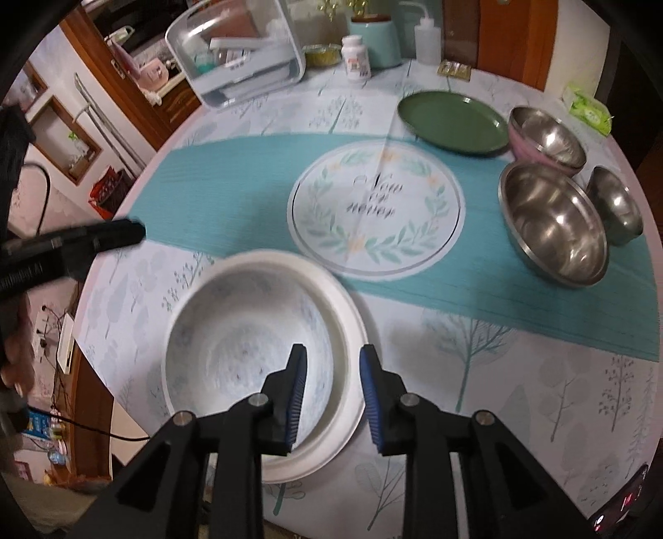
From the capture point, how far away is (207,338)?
0.796ft

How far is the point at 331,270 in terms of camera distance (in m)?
0.249

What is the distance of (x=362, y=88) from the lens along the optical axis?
0.373 metres

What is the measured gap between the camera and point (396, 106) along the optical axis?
1.093ft

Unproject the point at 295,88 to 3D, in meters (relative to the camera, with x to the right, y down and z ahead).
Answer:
(-0.079, -0.421, 0.421)

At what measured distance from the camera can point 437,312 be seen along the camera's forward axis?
21.3 cm

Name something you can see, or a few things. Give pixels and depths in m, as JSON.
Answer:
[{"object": "white plate", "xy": [352, 331], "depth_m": 0.204}, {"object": "tree-print tablecloth", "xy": [517, 373], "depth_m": 0.175}]

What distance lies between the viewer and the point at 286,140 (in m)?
0.345

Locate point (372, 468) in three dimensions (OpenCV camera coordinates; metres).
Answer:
(0.034, 0.158, 0.175)

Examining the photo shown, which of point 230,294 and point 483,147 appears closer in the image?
point 230,294

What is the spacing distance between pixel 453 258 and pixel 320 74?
1.716 ft

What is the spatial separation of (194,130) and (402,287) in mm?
581

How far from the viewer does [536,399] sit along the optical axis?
0.526 feet

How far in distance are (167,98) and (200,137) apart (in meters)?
1.065

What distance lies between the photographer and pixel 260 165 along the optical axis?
13.12 inches

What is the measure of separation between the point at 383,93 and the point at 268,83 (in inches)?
10.31

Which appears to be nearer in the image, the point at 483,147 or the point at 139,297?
the point at 483,147

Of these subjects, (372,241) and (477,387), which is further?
(372,241)
